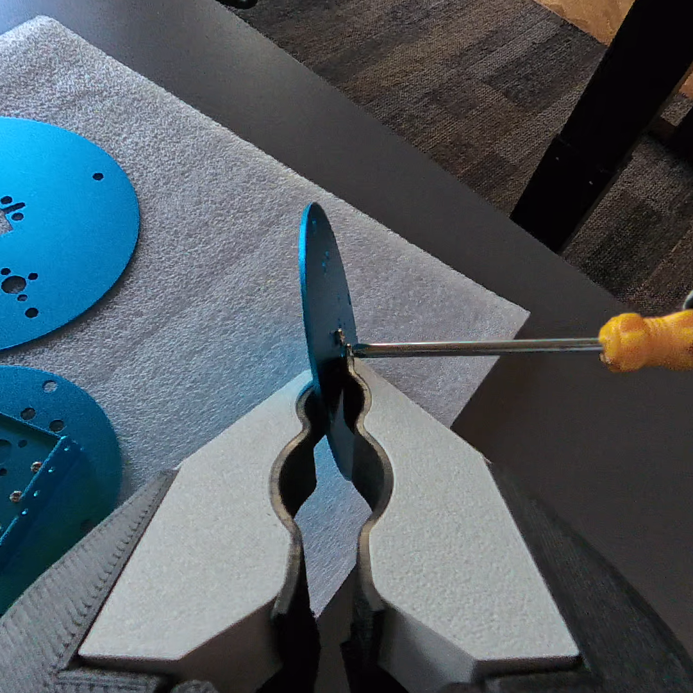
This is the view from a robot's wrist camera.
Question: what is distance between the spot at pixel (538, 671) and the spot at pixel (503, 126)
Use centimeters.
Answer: ~160.5 centimeters

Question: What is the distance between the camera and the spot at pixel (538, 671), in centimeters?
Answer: ~5.9 centimeters

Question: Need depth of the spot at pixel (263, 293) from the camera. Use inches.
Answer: ~8.1 inches

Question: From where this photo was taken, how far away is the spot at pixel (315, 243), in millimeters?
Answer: ~134 millimeters

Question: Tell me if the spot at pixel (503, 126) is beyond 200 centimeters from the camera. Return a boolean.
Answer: false

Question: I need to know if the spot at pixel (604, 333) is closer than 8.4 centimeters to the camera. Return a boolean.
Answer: false

